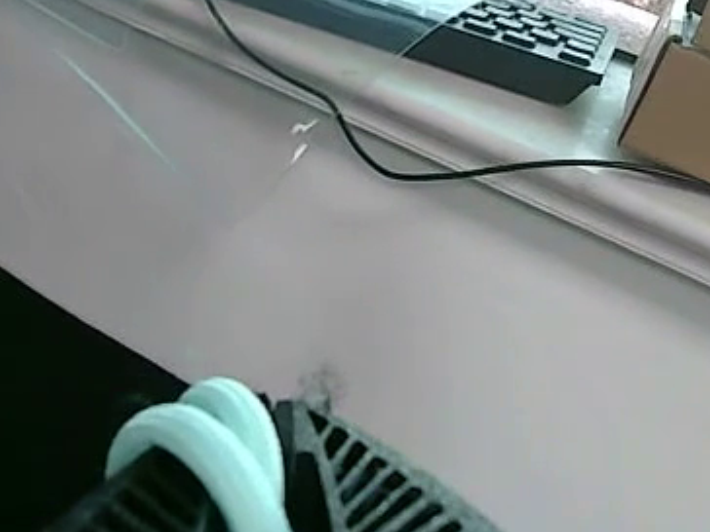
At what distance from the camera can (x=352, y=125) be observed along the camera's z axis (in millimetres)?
430

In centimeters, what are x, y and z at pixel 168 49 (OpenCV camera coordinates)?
(-10.0, -11.6, 47.1)

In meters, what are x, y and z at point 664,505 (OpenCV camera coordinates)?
(0.157, 0.122, 0.458)

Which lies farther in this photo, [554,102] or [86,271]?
[86,271]

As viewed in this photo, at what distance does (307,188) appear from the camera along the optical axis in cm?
47.1

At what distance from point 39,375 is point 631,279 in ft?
1.255

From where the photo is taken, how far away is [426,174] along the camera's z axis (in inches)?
16.50

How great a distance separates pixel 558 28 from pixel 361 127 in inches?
4.52

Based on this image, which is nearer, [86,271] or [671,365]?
[671,365]

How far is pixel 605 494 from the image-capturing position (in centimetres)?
47.0

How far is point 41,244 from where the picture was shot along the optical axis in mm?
585

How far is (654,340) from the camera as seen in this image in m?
0.422

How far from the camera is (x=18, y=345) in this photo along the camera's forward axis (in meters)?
0.595

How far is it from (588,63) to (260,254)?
0.669 ft

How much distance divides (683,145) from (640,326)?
9.4cm

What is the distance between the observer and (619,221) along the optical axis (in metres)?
0.389

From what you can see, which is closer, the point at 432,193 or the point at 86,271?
the point at 432,193
